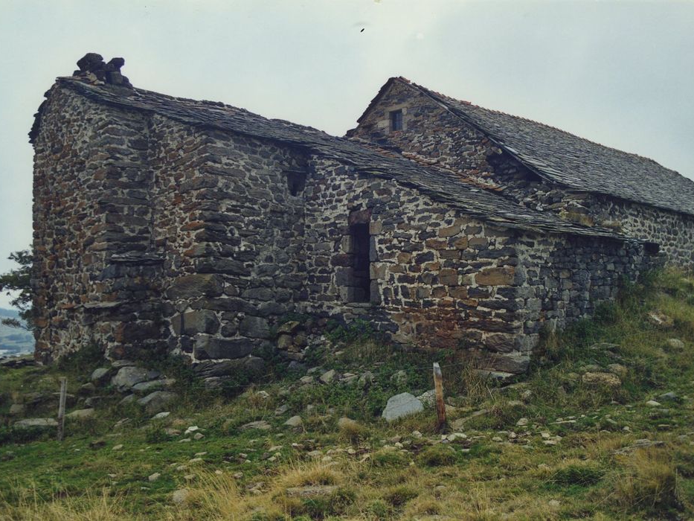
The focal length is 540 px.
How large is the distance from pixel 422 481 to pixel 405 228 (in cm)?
571

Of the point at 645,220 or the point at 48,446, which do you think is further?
the point at 645,220

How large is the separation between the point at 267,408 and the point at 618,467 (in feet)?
17.0

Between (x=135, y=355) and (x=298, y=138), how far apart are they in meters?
5.92

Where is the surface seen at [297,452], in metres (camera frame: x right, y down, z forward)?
(-0.60, 2.32, 6.52)

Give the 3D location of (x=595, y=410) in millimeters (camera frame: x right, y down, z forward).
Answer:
(3349, 2021, 7317)

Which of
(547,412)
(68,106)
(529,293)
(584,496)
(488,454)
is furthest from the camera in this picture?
(68,106)

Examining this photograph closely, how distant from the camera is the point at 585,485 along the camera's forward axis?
16.6 ft

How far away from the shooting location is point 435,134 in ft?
54.3

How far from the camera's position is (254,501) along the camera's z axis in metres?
5.11

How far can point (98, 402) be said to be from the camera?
9.15 meters

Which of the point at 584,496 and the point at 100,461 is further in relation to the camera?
the point at 100,461

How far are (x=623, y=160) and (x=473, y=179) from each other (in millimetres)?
10401

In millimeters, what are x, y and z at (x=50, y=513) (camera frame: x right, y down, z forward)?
(-2734, 2332, 4952)

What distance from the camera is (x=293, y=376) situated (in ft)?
33.1

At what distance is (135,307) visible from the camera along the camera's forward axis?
35.0 ft

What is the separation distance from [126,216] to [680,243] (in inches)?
649

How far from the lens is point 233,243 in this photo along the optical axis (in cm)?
1064

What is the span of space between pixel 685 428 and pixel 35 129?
47.3 ft

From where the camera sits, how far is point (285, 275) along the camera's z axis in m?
11.7

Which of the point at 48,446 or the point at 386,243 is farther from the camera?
the point at 386,243

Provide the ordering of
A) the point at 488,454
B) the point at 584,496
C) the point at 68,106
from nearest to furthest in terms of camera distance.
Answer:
1. the point at 584,496
2. the point at 488,454
3. the point at 68,106

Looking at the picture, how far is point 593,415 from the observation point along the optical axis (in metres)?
7.02
